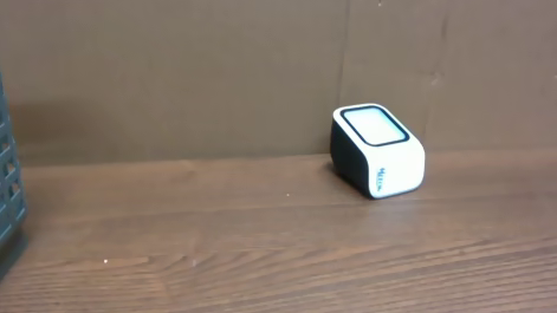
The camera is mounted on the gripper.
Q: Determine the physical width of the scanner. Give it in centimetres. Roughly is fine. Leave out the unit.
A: 12
